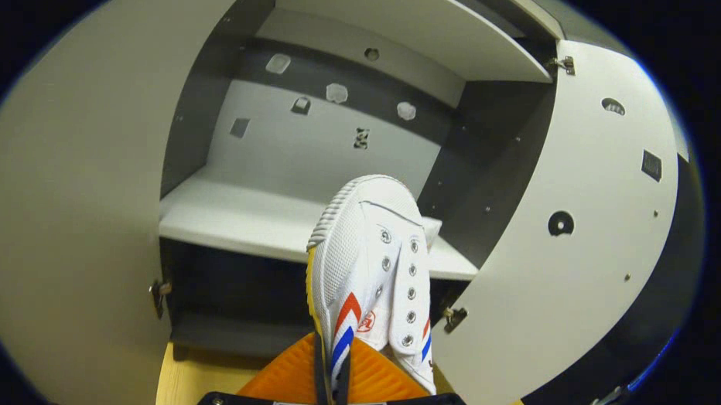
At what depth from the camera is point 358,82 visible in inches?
19.80

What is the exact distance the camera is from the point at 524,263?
1.238 feet

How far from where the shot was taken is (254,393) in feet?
0.194

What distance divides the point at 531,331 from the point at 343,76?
2.264 ft

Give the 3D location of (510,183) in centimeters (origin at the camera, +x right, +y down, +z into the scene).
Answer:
(31.9, -5.5, 45.8)

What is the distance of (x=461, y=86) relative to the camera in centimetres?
56.4

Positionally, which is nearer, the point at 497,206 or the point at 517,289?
the point at 517,289

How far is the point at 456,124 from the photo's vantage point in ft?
1.987

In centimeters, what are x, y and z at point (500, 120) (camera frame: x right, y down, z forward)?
(33.3, -22.8, 48.8)

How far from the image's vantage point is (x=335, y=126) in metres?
0.529

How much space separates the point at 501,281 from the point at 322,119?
53.5 centimetres

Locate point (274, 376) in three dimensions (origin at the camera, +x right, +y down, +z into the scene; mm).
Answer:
(-34, 82, 74)

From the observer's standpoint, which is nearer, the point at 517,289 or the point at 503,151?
the point at 517,289

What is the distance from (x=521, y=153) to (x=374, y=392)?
53.9cm

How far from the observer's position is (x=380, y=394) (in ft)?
0.221

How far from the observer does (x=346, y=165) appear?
573mm

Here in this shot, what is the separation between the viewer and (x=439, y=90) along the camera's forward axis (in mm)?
560

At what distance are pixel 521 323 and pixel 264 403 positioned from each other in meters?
0.474

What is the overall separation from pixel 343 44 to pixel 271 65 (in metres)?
0.170

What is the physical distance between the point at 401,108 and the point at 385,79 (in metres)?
0.090
